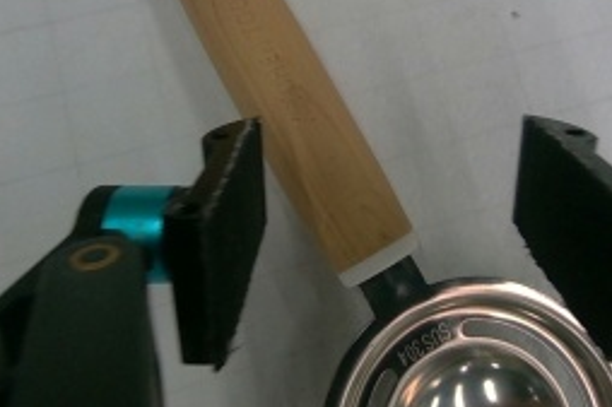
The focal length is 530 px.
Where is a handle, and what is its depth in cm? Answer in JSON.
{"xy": [278, 83], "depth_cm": 11.9}
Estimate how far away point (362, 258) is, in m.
0.113
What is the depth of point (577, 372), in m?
0.117
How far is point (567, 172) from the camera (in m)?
0.083
